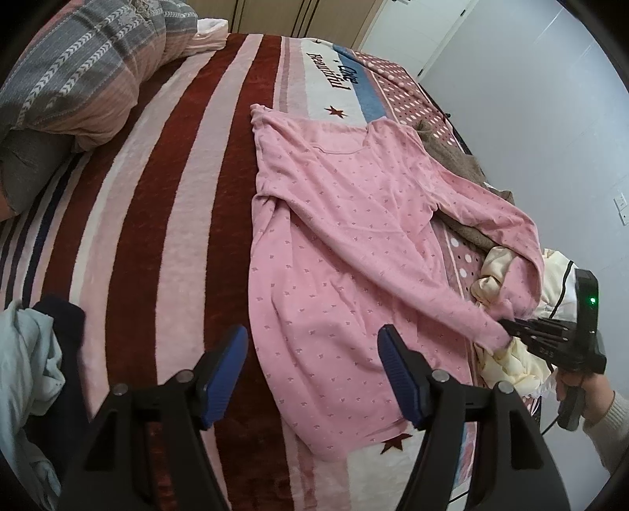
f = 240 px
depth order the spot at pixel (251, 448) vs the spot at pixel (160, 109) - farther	spot at pixel (160, 109)
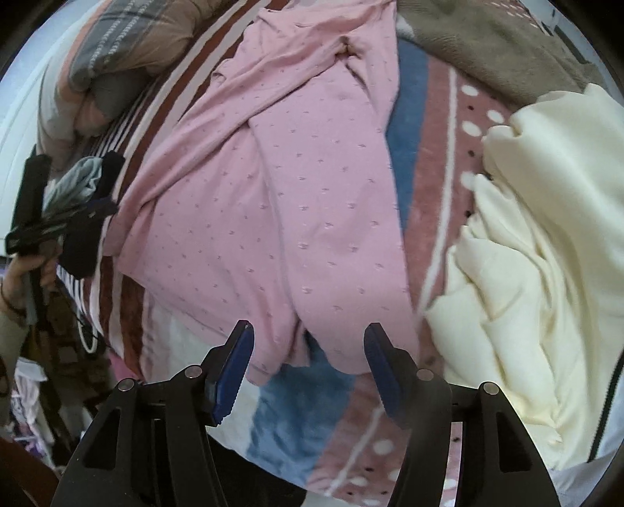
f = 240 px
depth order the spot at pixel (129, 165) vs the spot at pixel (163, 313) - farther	spot at pixel (129, 165)
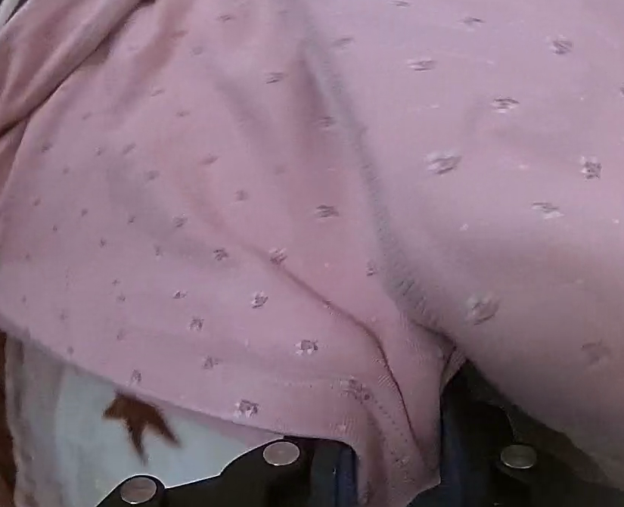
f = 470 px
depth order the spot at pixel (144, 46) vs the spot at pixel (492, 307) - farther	spot at pixel (144, 46)
